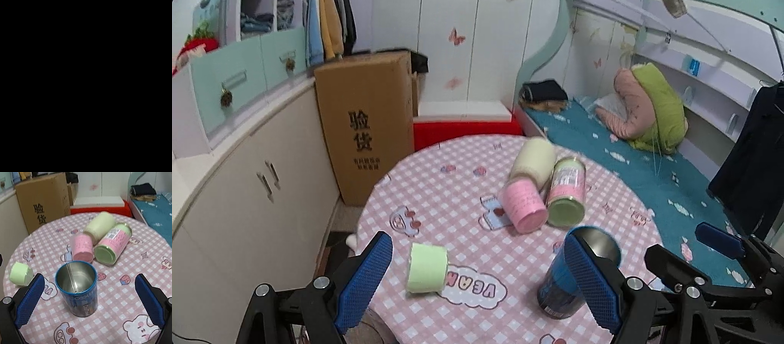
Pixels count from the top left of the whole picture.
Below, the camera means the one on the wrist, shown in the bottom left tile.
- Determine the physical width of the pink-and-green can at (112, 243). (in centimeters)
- 6.4cm.
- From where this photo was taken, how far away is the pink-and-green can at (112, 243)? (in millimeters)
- 316mm.
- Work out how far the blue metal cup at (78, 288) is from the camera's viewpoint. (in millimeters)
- 190mm.
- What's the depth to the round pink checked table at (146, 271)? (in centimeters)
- 31.2cm.
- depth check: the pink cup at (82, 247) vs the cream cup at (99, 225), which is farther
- The cream cup.
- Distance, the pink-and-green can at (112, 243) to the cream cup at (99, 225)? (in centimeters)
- 9.6cm.
